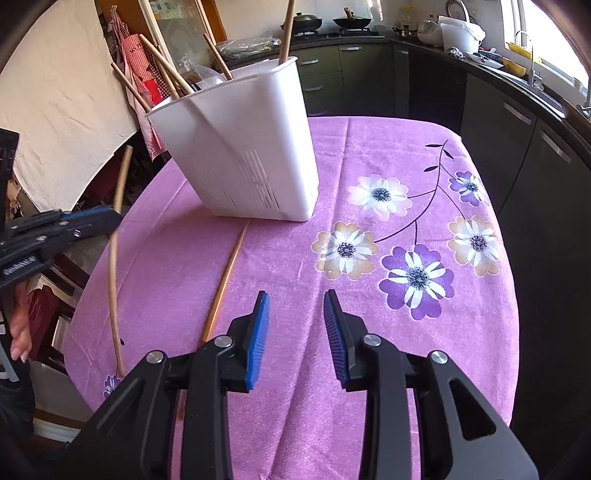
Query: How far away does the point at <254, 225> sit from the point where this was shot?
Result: It's roughly 0.258 m from the lens.
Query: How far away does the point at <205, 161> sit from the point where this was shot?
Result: It's roughly 0.197 m from the lens.
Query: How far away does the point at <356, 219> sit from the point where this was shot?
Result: It's roughly 0.231 m from the lens.
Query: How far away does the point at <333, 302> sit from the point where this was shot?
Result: It's roughly 0.109 m from the lens.
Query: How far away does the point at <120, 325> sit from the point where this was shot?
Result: It's roughly 0.215 m from the lens.
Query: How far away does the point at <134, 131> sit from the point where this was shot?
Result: It's roughly 0.942 m from the lens.
